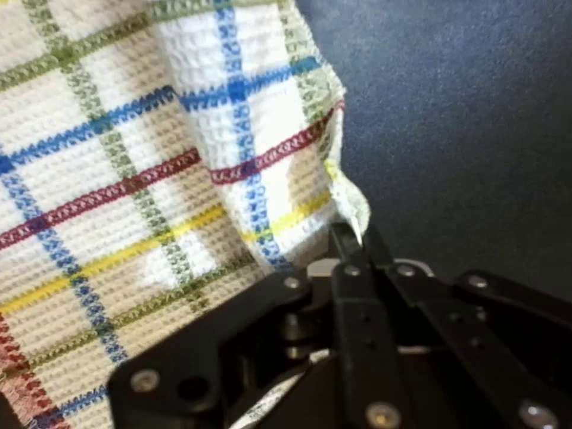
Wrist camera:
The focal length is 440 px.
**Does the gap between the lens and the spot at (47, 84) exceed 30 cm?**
no

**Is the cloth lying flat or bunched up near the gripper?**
Bunched up, with a raised fold

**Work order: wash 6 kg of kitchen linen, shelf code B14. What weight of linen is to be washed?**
6 kg

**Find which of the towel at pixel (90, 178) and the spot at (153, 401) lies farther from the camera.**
the towel at pixel (90, 178)

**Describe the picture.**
A black gripper pinches the edge of a white towel with blue, green, red and yellow stripes, lying on a dark surface.

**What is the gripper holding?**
The edge of a checked cloth

